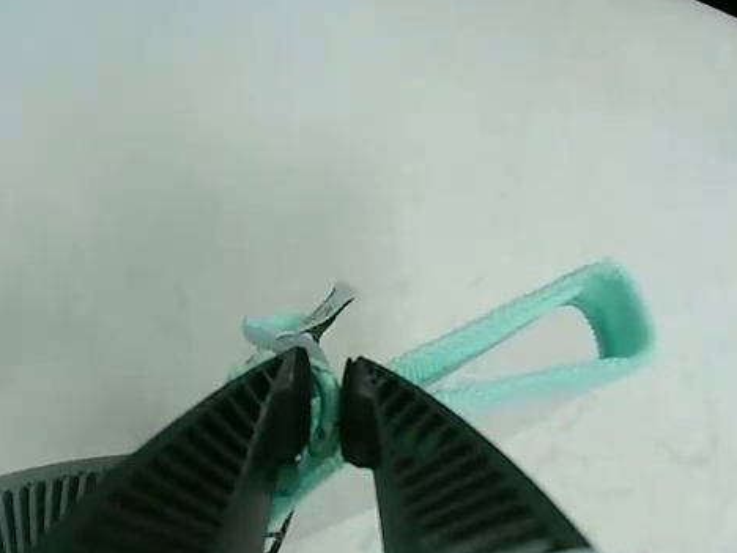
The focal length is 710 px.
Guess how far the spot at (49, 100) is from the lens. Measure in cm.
40.9 cm from the camera.

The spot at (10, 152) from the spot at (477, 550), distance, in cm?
Somewhere around 39.3 cm.

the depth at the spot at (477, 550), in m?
I'd estimate 0.086 m.

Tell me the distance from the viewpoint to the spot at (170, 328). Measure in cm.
About 36.5 cm.

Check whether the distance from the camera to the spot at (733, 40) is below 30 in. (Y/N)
Y.

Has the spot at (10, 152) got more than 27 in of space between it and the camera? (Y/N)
N.

